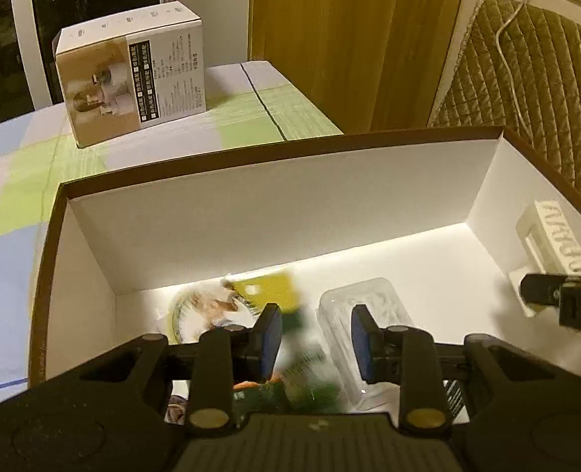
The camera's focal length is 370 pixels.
1. At what distance from the camera does point (523, 321) appear in cm? Tell me briefly.
The depth at point (523, 321) is 27.4cm.
2. How far into the scene is point (366, 421), counting from the camera in cm? Tell me briefly.
The depth at point (366, 421) is 6.0cm.
3. Is point (38, 314) set back farther from the camera than point (227, 415)?
yes
4. Tell me the distance between point (38, 314) and point (432, 232). Answer in cm. Answer in a sentence.
The vector from point (38, 314) to point (432, 232) has a length of 33.1cm.
5. How far into the scene is point (432, 232), counting from the camera in cm? Tell me briefly.
Looking through the camera, point (432, 232) is about 34.6cm away.
6. i need the depth for point (83, 187)
Answer in cm. Answer in a sentence.
Relative to the camera, point (83, 187) sits at a depth of 20.5cm.
7. If I'm looking through this camera, how far away is point (79, 303) in cm? Tell me briefly.
Looking through the camera, point (79, 303) is about 20.5cm away.
